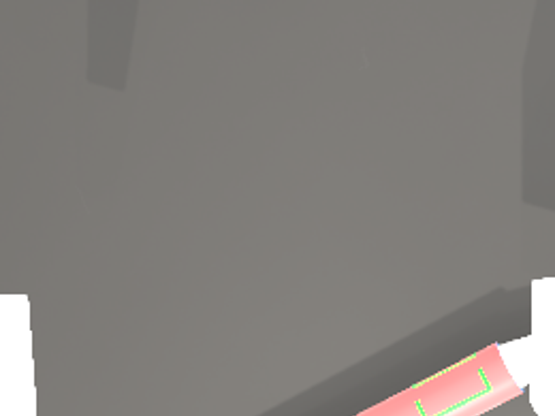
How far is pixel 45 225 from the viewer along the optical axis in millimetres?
168

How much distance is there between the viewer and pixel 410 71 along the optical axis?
0.491ft

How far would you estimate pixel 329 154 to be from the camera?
15.4 cm

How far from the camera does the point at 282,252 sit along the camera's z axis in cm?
15.8

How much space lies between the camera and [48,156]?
0.545 ft

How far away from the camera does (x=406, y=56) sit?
150 mm

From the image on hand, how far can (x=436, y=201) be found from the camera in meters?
0.151

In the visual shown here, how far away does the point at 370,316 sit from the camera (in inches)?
6.14

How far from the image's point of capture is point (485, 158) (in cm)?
14.9
